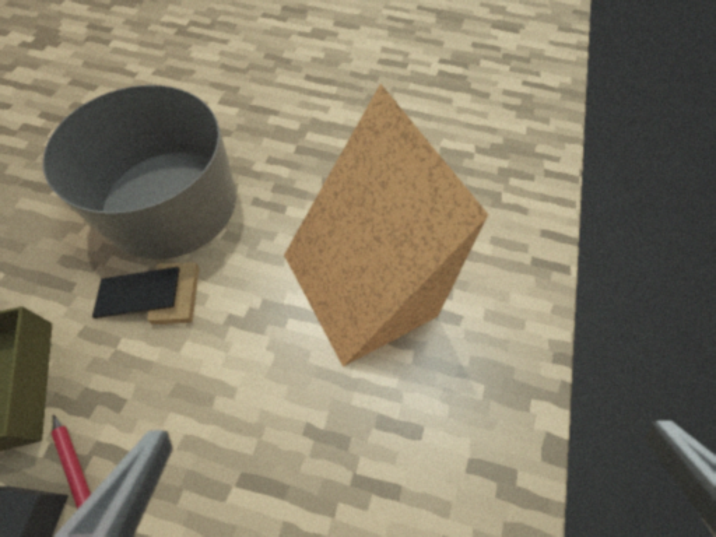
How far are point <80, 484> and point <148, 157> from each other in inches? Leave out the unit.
13.4

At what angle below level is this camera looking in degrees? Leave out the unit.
62

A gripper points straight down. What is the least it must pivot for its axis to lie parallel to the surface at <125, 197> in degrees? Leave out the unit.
90

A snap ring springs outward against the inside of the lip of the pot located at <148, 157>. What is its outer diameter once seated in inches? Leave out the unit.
6.0

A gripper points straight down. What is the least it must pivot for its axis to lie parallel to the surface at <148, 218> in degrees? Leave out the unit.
3

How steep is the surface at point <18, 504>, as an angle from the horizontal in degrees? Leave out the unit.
0

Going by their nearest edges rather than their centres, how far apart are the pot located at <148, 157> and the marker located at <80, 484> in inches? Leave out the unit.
6.2

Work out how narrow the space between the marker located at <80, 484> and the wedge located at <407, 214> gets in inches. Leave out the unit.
8.6

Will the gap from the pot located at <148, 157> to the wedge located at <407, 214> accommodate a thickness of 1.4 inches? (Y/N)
Y

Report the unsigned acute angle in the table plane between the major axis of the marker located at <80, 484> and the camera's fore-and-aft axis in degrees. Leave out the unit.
37

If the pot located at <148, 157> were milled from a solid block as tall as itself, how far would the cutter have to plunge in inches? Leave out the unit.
3.5

